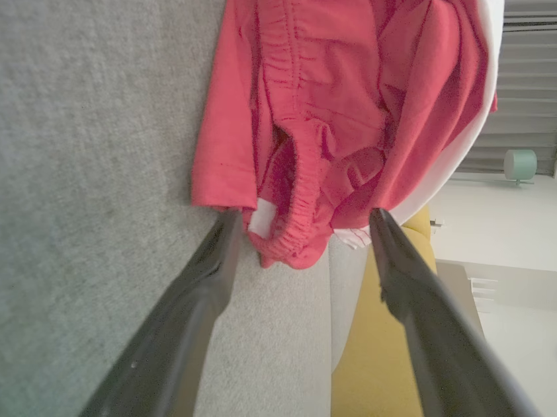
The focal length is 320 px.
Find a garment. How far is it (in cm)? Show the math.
Position in the image: (344, 73)
Opposite edges: (208, 91), (492, 112)
Size in the image = √((492 − 208)² + (112 − 91)²) = 285 px
Real size ≈ 12.1 cm
Depth = focal length × real size / size in the image = 320 × 12.1 / 285 = 13.6 cm
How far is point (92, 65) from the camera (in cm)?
9.8
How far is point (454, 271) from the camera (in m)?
1.847
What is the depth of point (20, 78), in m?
0.080
